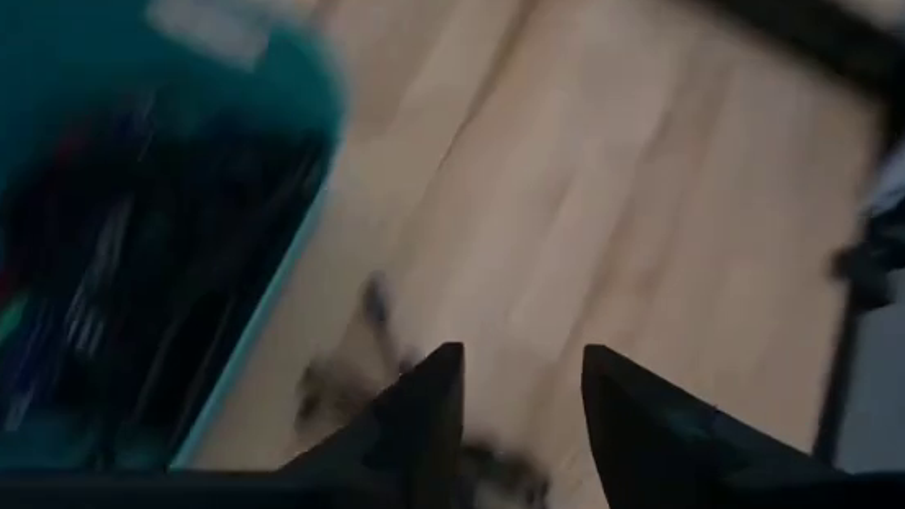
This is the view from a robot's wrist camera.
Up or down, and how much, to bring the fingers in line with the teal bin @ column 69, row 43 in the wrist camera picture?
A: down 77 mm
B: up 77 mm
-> B
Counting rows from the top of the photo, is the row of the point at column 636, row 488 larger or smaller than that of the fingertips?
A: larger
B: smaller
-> A
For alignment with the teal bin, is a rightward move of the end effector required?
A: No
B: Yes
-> A
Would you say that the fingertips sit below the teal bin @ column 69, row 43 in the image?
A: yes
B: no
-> A
